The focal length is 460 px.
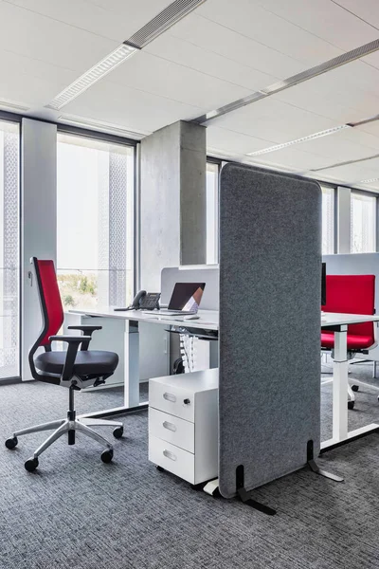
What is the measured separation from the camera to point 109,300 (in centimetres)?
450

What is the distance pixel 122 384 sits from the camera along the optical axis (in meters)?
3.80

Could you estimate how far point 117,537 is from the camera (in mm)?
1481

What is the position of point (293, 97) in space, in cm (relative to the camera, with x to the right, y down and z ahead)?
(81, -146, 358)

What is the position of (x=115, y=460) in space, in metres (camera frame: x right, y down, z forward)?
(-0.35, 0.82, 2.14)

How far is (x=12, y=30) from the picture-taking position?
2.61m

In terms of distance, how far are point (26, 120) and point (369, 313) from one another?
3.16 meters

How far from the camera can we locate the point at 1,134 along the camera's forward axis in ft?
12.9

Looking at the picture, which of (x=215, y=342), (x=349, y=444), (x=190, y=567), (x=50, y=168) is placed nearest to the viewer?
(x=190, y=567)

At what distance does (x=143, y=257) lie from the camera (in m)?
4.60

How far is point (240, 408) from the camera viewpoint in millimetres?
1712

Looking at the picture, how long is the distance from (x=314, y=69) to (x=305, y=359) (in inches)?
84.8

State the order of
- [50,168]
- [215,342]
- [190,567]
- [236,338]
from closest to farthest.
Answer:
[190,567] < [236,338] < [215,342] < [50,168]

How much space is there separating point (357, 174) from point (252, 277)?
5094 millimetres

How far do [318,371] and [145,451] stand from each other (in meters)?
0.93

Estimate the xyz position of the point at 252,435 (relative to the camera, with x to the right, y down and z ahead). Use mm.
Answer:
(241, 577, 1753)

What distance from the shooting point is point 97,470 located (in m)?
2.02

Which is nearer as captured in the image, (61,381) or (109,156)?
(61,381)

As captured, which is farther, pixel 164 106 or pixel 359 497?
pixel 164 106

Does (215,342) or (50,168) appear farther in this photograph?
(50,168)

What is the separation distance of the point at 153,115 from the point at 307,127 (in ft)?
4.75

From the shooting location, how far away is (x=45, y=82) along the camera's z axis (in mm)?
3281

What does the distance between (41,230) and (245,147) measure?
234 centimetres
